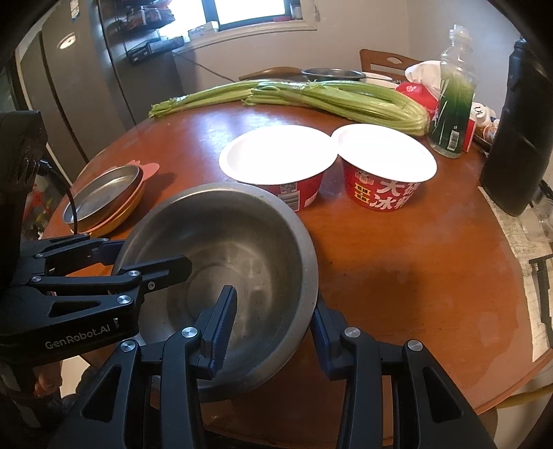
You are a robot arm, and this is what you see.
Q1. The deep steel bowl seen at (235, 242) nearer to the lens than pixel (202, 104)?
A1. Yes

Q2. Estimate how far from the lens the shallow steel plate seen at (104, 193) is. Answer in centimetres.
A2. 25.4 centimetres from the camera.

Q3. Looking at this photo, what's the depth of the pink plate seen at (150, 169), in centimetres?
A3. Looks like 24.5 centimetres.

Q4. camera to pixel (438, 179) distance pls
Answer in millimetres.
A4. Estimated at 216 millimetres.

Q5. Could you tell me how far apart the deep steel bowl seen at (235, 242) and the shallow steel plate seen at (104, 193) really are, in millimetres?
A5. They're about 263 millimetres apart.

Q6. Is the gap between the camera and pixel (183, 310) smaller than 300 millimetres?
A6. Yes

